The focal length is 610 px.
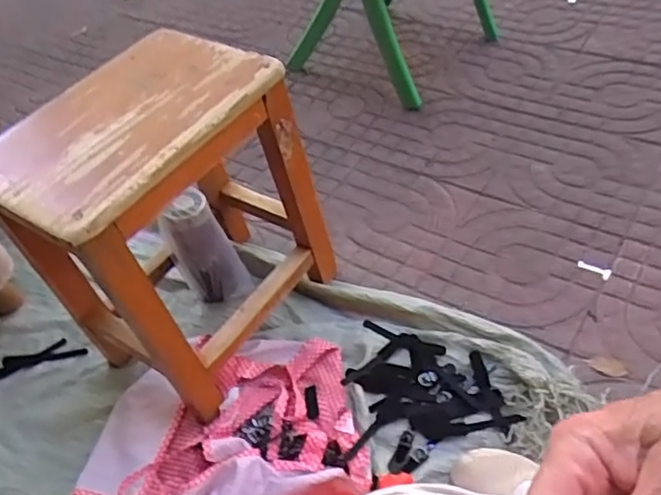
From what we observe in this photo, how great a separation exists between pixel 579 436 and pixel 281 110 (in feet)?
1.860

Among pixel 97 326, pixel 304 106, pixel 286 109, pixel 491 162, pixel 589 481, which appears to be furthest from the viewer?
pixel 304 106

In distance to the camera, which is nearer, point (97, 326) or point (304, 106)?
point (97, 326)

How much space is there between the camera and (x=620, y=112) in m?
1.127

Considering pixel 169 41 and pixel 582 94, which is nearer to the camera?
pixel 169 41

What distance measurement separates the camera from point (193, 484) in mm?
721

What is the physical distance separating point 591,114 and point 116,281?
2.958 feet

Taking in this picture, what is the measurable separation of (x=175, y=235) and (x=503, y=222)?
1.704 feet

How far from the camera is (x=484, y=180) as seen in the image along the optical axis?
1.058 metres

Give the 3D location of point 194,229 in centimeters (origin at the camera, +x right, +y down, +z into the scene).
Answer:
(-19.1, -2.4, 86.3)

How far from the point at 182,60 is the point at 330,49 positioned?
0.677 meters

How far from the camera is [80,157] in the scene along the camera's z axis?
0.646 m

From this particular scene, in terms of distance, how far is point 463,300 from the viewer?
0.911m

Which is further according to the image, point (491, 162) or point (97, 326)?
point (491, 162)

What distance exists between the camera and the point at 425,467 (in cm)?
74.4

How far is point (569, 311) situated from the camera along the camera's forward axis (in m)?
0.869

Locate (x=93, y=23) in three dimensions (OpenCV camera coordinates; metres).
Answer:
(-0.584, -0.553, 1.540)

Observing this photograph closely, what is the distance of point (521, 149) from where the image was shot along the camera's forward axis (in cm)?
109.9

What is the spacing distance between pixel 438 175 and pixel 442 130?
0.425 ft

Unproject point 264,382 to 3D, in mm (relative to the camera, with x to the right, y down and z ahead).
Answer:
(-91, 187, 842)

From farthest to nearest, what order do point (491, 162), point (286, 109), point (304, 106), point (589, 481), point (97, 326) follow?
point (304, 106) > point (491, 162) > point (97, 326) > point (286, 109) > point (589, 481)

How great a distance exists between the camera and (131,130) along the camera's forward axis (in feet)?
2.200

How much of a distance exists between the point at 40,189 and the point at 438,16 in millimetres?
1070
